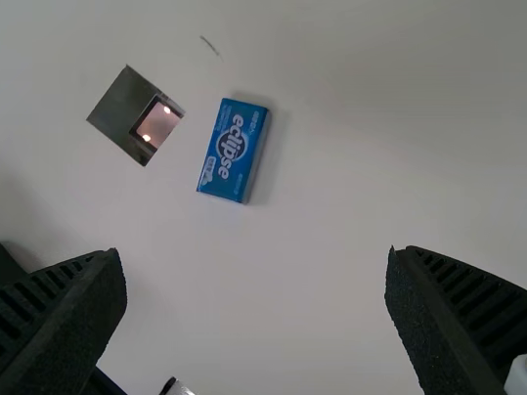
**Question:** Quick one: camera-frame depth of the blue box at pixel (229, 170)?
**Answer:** 0.290 m

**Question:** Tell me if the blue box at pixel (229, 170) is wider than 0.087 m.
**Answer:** no

